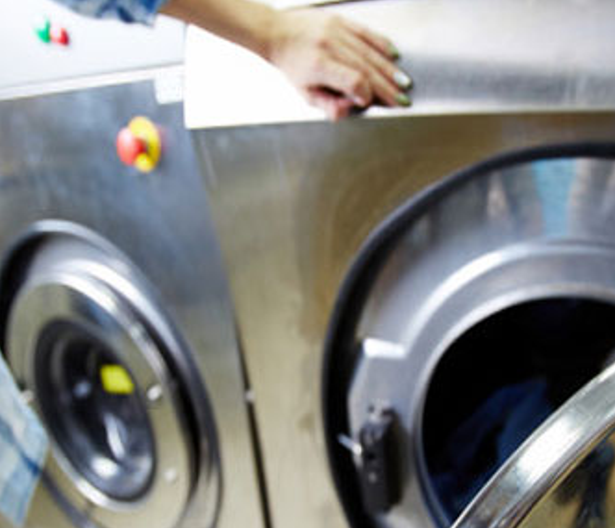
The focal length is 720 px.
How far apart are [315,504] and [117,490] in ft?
1.62

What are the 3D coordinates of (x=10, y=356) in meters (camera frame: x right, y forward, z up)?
(-0.53, 1.31, -0.17)

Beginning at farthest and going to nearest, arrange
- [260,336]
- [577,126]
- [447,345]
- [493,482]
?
[260,336] > [447,345] > [577,126] > [493,482]

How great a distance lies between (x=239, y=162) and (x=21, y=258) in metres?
0.59

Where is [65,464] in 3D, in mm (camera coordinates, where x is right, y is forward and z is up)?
(-438, 1311, -365)

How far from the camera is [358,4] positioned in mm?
751

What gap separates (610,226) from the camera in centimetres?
61

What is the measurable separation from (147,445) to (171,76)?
2.16 ft

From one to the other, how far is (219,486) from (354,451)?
0.32 metres

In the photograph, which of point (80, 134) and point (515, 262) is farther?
point (80, 134)

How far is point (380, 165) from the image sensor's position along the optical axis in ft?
2.34

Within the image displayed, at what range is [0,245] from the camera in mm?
1244

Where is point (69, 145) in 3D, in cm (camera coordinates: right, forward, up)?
(-33, 105, 16)

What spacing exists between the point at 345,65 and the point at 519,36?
0.16 meters

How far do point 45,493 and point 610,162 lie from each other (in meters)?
1.22

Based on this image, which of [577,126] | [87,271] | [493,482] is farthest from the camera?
[87,271]

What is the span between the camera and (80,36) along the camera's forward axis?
103cm

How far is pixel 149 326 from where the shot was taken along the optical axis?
1061 mm

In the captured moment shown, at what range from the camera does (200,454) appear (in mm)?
1066

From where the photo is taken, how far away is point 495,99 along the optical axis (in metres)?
0.62

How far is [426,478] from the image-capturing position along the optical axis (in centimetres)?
78

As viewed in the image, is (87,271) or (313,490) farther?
(87,271)
